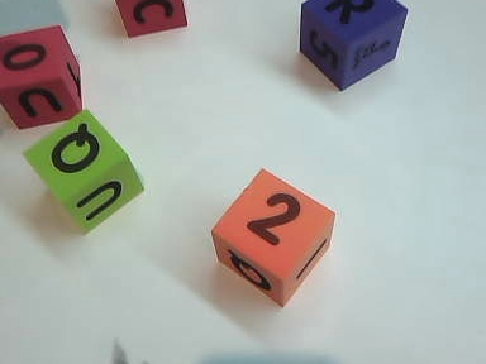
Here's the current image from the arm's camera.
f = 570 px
Input: Is the lime-green block at (82,164) small enough across to fit between gripper fingers set to 7 centimeters? Reply YES or NO.
Output: YES
Input: For moving the lime-green block at (82,164) to the orange block at (274,234), state the direction in the image: up or down.
Output: Down
Input: Is the orange block at (274,234) to the left or right of the lime-green block at (82,164) in the image?
Output: Right
